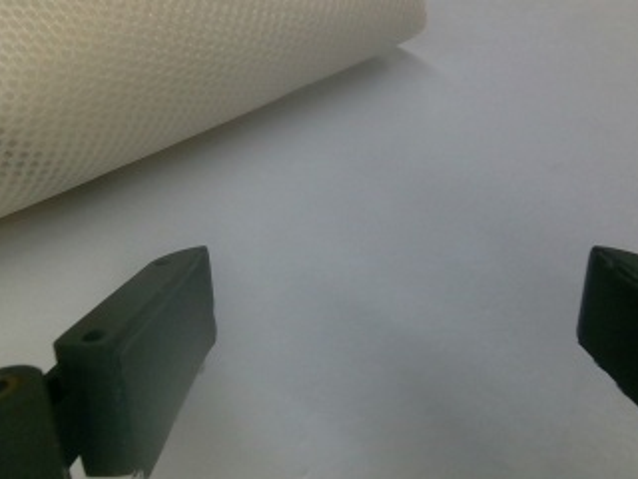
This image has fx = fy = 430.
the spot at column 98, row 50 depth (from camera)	16 cm
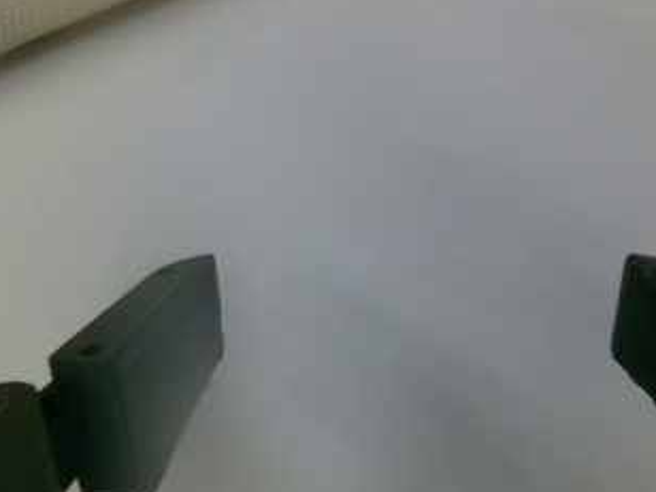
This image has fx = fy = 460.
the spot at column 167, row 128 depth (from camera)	23 cm
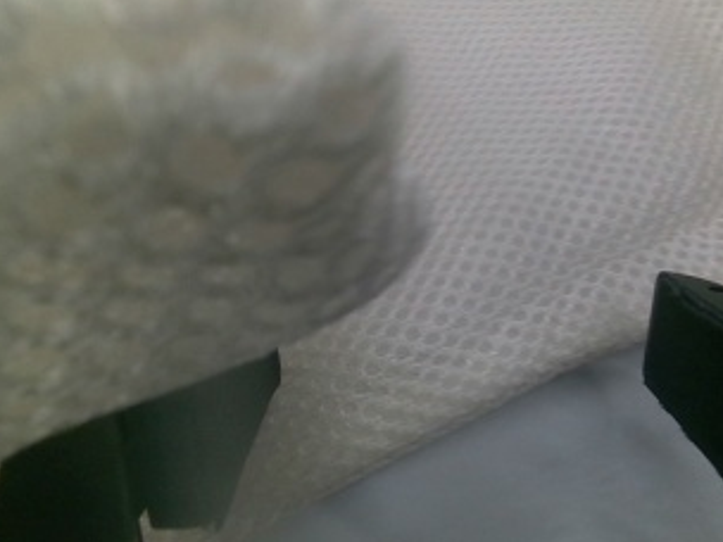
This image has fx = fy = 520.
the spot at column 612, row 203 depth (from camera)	12 cm
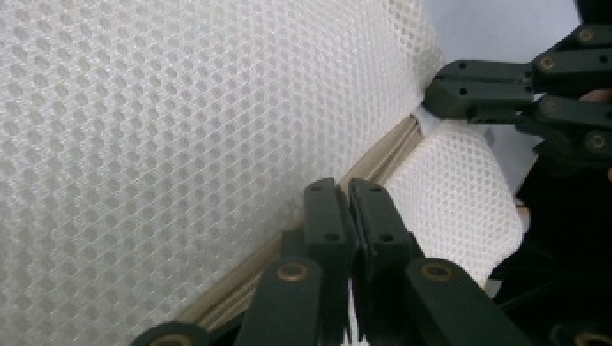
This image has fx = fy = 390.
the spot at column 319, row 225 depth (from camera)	8 cm
